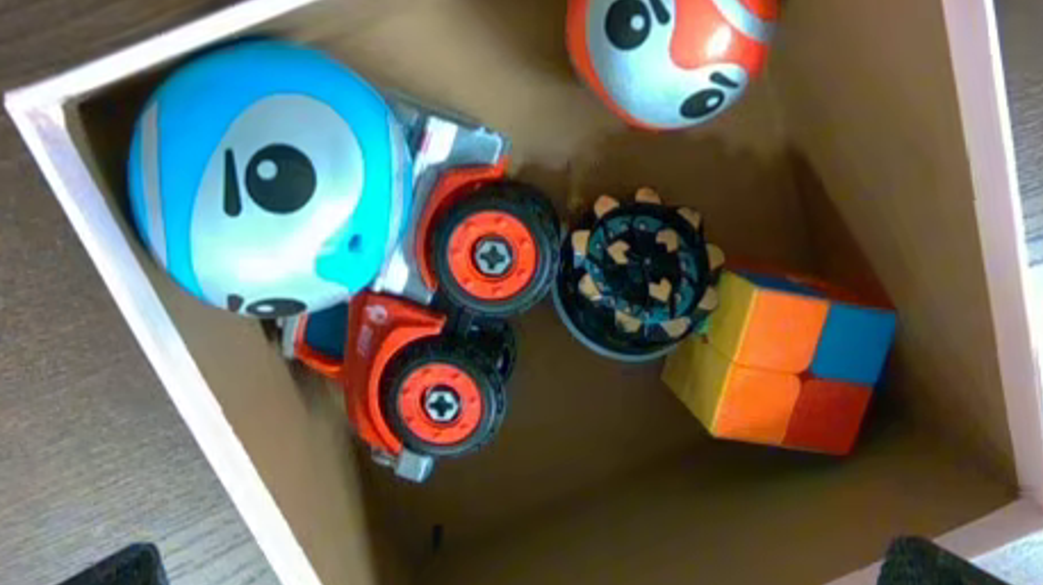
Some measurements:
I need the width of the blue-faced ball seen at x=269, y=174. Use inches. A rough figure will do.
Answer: Approx. 2 in
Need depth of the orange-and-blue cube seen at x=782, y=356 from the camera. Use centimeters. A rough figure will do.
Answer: Approx. 23 cm
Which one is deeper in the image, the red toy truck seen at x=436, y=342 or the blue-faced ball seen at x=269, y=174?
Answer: The red toy truck
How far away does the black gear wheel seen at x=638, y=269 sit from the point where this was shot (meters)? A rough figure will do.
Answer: Approx. 0.23 m
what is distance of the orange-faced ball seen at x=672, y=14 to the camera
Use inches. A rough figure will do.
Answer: Approx. 7 in
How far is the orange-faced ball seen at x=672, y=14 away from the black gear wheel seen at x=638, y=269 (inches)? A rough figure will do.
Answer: Approx. 3 in
